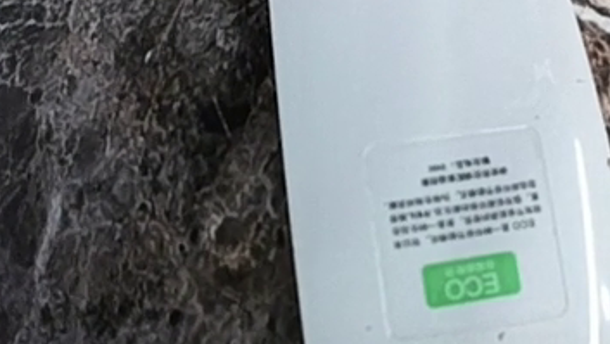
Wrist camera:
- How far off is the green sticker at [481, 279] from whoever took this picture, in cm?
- 8.8 cm or so.
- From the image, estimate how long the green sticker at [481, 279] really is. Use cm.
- Around 1.4 cm, longest side.
